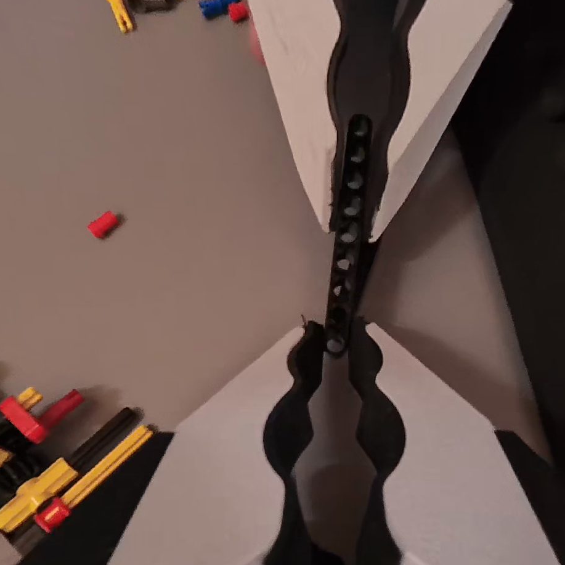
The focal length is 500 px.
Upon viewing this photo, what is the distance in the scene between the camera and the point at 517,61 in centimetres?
17.4

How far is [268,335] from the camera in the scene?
0.166m

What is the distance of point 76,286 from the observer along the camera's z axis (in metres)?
0.186

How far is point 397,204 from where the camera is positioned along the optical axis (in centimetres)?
14.5

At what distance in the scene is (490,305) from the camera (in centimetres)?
15.7

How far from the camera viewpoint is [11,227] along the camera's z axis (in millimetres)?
201

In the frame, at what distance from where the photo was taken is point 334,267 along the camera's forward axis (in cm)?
14.6

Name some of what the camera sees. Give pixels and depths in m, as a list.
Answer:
- black beam (348, 244): 0.147 m
- grey table (6, 129): 0.221 m
